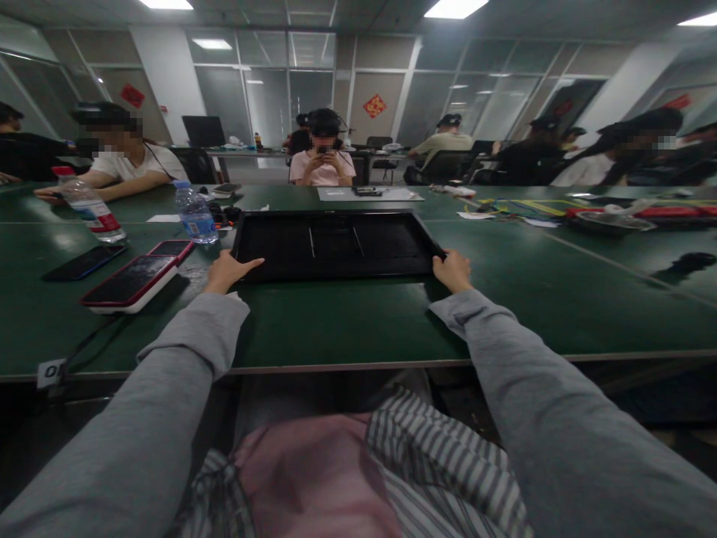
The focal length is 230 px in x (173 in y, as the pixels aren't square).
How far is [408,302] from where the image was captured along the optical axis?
0.439 m

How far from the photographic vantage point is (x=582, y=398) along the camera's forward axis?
0.271m

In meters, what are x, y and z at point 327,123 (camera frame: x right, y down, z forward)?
(-0.186, -1.106, 1.315)

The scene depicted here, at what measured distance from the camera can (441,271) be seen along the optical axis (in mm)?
494

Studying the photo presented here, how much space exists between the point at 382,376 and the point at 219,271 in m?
0.452

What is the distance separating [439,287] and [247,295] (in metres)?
0.372

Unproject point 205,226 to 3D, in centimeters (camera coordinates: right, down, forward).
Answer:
(-39.9, -14.7, 53.9)

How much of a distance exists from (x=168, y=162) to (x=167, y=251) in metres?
1.034

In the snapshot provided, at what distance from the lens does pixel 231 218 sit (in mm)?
720

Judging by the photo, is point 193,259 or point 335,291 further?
point 193,259

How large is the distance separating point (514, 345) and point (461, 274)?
18.8 cm

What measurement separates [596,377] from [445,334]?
0.690m

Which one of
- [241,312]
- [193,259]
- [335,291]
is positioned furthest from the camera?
[193,259]

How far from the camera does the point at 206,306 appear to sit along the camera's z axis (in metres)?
0.302

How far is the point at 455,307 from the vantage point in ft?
1.323

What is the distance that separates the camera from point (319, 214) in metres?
0.655

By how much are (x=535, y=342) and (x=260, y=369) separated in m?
0.348

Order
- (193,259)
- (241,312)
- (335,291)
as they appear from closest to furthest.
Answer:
(241,312) < (335,291) < (193,259)

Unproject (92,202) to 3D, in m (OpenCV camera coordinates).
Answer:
(-0.680, -0.226, 0.476)

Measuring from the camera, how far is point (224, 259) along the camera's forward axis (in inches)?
16.42

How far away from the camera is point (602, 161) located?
2.001 meters

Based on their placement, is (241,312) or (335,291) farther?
(335,291)
